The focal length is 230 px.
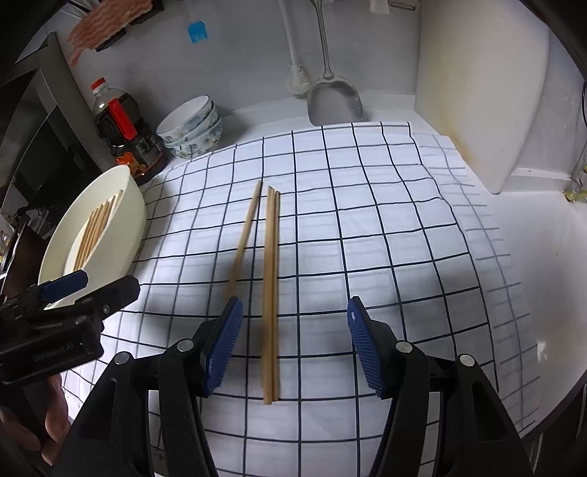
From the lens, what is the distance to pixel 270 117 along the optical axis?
0.41 m

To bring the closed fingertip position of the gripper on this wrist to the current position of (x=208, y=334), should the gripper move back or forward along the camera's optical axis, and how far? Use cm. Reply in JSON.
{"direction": "back", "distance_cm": 4.4}

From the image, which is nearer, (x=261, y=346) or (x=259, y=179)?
(x=261, y=346)

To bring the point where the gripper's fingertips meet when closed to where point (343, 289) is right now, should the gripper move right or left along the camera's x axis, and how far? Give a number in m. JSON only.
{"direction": "right", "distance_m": 0.045}

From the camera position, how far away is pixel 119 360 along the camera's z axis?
57 mm

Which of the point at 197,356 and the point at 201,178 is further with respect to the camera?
the point at 201,178

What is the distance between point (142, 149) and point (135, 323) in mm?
330

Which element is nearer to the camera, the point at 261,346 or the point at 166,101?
the point at 261,346

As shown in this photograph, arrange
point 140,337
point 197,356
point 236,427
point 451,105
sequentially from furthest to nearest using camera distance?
point 451,105, point 140,337, point 236,427, point 197,356

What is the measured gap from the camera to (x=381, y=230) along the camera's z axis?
0.23 metres

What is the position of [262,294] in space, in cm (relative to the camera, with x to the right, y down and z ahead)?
(-3.2, 4.3, 21.7)

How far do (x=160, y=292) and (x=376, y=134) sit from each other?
14.82 inches

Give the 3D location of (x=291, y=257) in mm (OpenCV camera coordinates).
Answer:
(-3, 7, 234)

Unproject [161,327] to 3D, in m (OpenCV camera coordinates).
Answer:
(-0.151, 0.087, 0.213)

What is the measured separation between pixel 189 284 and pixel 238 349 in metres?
0.10

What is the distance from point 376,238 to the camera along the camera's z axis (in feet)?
0.75

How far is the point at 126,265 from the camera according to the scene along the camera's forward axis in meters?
0.25

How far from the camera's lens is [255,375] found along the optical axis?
0.18m

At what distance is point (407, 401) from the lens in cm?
4.9

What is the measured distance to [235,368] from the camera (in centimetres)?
18.1

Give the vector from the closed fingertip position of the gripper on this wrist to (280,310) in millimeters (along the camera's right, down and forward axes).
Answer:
(-14, 20, 76)

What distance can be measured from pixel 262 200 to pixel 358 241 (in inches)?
5.31

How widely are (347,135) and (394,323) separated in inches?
10.75

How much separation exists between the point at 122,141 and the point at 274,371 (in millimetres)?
466

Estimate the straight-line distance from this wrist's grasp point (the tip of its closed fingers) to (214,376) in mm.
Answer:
67

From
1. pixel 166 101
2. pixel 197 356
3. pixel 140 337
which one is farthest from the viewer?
pixel 166 101

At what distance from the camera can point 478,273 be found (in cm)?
18.0
